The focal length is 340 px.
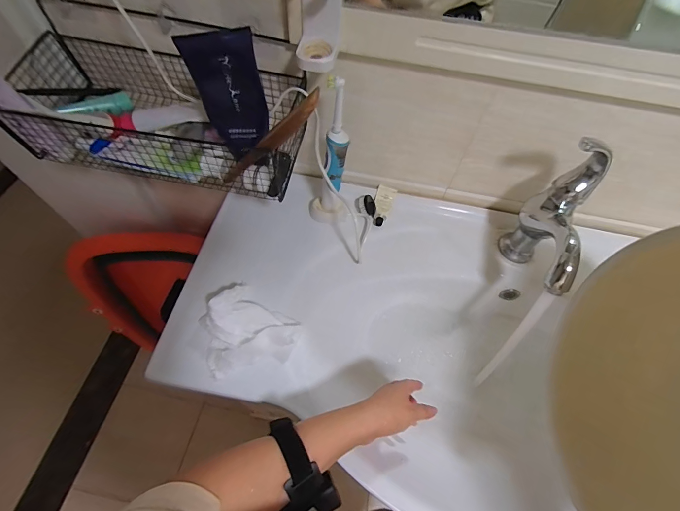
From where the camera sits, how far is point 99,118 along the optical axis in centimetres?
46.5

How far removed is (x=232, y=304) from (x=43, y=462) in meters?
1.22

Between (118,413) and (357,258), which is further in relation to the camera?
(118,413)

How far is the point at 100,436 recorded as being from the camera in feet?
3.73

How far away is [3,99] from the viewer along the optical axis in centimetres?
40.1

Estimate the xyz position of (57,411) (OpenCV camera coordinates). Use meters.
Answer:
(-0.981, 0.542, 1.195)

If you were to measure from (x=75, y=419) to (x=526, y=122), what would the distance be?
1525 millimetres

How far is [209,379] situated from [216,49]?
1.266 ft

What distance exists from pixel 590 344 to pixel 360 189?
0.41 m

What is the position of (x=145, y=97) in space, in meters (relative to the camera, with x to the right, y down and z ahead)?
(-0.300, -0.243, 0.529)

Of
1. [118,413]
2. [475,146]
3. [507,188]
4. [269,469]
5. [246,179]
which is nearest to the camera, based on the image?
[269,469]

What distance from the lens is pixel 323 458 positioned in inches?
13.34

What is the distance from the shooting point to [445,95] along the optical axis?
0.47m

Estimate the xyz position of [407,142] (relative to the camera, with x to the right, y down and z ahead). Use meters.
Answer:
(0.107, -0.178, 0.545)

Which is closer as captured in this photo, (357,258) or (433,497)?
(433,497)

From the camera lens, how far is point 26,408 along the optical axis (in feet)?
3.90

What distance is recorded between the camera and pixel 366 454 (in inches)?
16.86

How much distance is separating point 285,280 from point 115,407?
1.04 m

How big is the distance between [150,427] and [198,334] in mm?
941

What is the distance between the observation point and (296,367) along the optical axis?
468mm

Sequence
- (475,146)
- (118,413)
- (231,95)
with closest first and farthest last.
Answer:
(231,95) → (475,146) → (118,413)

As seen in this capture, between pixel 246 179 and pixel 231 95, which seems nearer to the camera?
pixel 231 95

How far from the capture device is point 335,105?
16.56 inches
